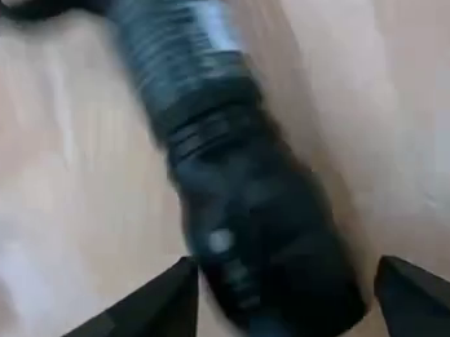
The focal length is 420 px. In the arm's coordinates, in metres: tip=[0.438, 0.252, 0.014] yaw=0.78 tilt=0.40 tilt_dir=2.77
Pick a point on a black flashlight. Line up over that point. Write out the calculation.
Black flashlight: pixel (238, 217)
Going straight down, the gripper lands at: (291, 273)
Error right in the image ≈ -0.010 m
Error up in the image ≈ 0.016 m
Image right, in the arm's axes = (cos(yaw), sin(yaw)) = (cos(0.78), sin(0.78)) = (0.711, 0.703)
Image up, in the arm's axes = (-sin(yaw), cos(yaw)) = (-0.703, 0.711)
Move = error right × image right + error up × image up = -0.010 × (0.711, 0.703) + 0.016 × (-0.703, 0.711) = (-0.018, 0.004) m
New position = tip + move = (0.438, 0.252) + (-0.018, 0.004) = (0.420, 0.256) m
Length of the move = √((-0.018)² + 0.004²) = 0.018 m
Already lined up (within 0.02 m)? 0.018 < 0.02, so yes
